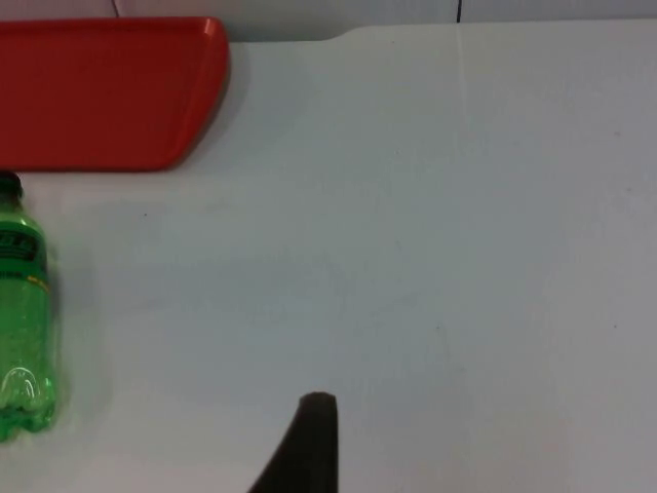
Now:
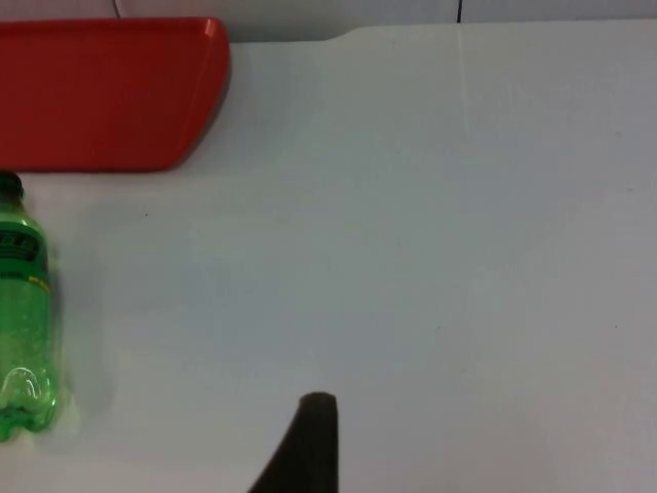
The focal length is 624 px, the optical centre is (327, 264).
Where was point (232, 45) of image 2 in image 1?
[232, 44]
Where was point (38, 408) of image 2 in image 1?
[37, 408]
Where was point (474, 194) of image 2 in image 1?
[474, 194]
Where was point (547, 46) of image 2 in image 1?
[547, 46]
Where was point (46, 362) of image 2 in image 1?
[45, 362]
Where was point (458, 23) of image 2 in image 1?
[457, 22]
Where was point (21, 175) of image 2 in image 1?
[19, 174]
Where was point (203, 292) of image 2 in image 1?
[203, 292]
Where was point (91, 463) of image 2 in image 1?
[91, 464]
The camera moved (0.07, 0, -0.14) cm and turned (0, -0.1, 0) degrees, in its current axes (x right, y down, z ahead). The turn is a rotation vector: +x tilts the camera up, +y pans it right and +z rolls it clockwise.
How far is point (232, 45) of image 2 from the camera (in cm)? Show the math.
In image 1: (232, 44)
Lens distortion: small
Corrected for the turn = (232, 44) rotated by (0, 0.1, 0) degrees = (233, 44)
Disparity in x = 233 - 232 = 1 px, too small to triangulate
Estimated depth ≈ 72.1 cm
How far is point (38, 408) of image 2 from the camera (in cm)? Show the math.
In image 1: (37, 408)
Lens distortion: small
Corrected for the turn = (37, 408) rotated by (0, 0.1, 0) degrees = (38, 408)
Disparity in x = 38 - 38 = 0 px, too small to triangulate
Estimated depth ≈ 41.3 cm
